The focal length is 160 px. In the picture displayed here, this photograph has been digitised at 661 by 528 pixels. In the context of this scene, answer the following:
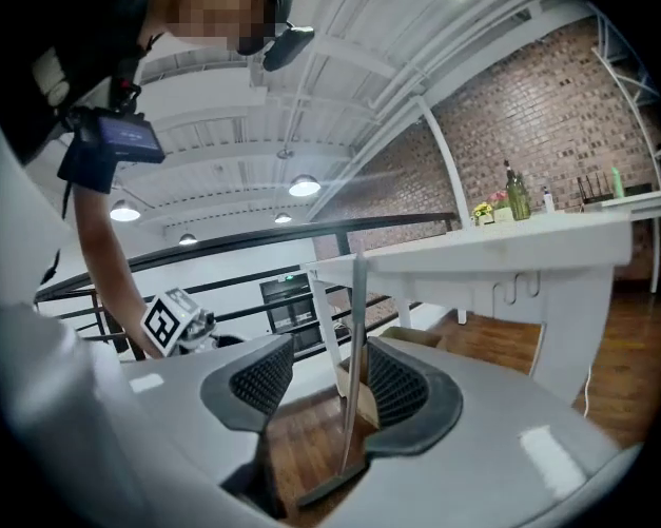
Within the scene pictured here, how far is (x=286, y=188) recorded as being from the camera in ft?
12.888

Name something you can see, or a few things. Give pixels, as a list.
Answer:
- handle [356,353]

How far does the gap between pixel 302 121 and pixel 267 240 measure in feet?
7.776

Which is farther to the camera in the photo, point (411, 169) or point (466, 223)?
point (411, 169)

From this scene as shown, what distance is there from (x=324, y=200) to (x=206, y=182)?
296.4 cm

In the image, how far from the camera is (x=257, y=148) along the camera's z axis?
84.79 inches

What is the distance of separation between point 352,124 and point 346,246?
2524 millimetres

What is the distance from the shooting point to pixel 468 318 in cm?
103.0

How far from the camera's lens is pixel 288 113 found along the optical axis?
172.5 cm

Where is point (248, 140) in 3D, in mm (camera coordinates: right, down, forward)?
(-1360, -2020, 2061)

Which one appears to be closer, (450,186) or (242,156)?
(450,186)

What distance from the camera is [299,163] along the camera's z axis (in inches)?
119.64

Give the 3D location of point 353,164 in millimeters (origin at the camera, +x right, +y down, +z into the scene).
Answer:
(455, -1951, 2825)

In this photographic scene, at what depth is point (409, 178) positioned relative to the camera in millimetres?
1928

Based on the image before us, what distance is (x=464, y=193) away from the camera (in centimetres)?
134.3

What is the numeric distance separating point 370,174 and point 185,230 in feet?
18.418

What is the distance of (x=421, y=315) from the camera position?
1194mm

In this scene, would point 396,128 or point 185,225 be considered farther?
point 185,225
